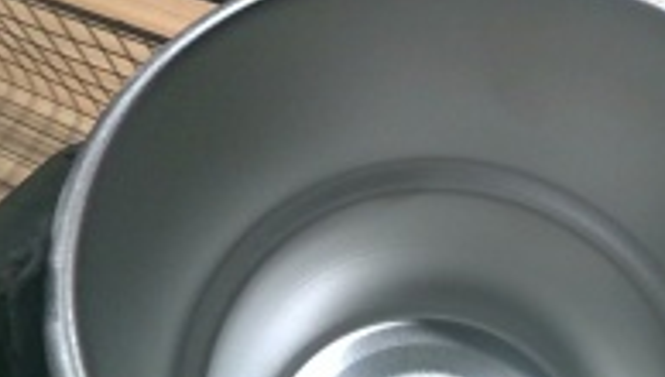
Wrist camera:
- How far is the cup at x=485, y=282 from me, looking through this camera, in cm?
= 11.5
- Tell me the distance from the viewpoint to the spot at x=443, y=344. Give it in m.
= 0.119
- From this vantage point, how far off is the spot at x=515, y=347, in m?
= 0.116
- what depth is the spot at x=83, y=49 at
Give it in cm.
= 33.9
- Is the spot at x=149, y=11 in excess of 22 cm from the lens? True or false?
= True.
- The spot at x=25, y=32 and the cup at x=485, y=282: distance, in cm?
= 29.9
